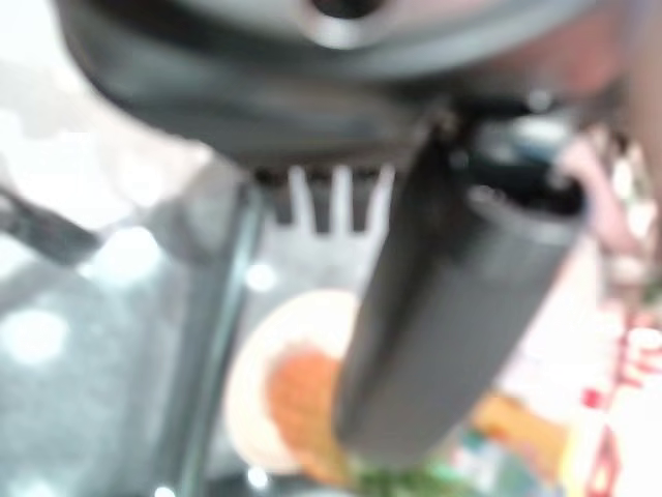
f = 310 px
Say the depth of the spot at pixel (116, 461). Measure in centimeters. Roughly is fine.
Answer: 23cm
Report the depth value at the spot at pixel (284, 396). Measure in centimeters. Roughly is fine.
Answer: 29cm
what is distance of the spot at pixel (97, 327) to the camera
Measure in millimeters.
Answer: 216mm
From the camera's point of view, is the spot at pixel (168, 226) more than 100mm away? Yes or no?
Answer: Yes
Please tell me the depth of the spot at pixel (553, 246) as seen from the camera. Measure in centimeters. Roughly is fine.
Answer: 5cm
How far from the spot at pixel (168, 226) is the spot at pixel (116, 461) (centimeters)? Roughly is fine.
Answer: 17cm
